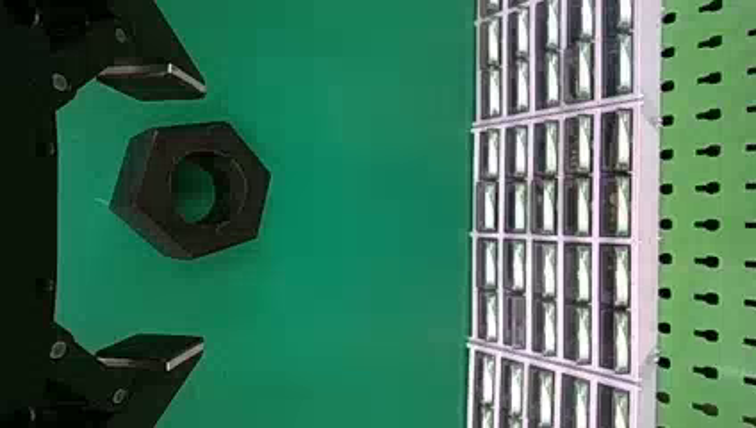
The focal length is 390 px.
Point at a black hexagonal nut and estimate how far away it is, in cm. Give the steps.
Position in the image: (209, 145)
Edges: (175, 258), (205, 124)
Apparent span = √((205 - 175)² + (258 - 124)²) = 137 px
Physical span ≈ 9.1 cm
Distance from the camera = focal length × physical span / apparent span = 390 × 9.1 / 137 = 25.9 cm
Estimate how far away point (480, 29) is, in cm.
58.5
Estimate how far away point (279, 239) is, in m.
0.363
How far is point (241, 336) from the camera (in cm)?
33.6
